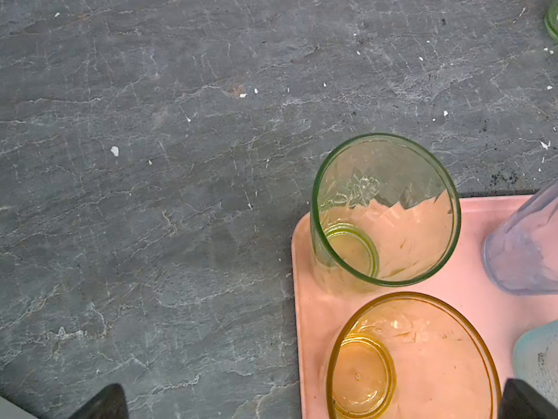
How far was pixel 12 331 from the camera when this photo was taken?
32.0cm

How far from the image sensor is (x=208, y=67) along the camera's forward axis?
40.0cm

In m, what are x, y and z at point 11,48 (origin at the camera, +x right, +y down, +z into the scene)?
(-0.265, -0.152, 0.403)

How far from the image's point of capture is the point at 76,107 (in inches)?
15.08

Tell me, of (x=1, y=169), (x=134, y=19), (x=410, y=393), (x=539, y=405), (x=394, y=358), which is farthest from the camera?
(x=134, y=19)

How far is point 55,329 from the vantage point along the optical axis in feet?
1.050

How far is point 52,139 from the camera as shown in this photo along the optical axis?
0.372 meters

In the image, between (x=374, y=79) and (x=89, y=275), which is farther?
(x=374, y=79)

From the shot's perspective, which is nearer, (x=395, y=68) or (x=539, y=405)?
(x=539, y=405)

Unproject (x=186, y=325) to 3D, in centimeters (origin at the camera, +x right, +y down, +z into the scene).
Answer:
(-7.2, 8.6, 32.1)

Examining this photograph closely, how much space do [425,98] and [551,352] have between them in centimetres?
25.3

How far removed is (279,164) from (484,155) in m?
0.213

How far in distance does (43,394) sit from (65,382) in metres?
0.016

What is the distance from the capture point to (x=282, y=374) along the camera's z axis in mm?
310

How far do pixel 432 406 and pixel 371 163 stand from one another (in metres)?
0.147

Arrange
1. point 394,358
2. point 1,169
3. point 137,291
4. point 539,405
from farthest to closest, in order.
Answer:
point 1,169 > point 137,291 > point 394,358 > point 539,405

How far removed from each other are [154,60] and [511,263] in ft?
1.251

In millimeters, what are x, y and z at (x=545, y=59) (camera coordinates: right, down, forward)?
(319, -167, 415)

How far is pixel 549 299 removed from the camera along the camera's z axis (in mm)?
327

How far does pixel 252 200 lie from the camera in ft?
1.165

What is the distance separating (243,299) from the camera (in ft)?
1.075

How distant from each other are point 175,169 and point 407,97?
0.816 ft

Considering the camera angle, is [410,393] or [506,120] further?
[506,120]
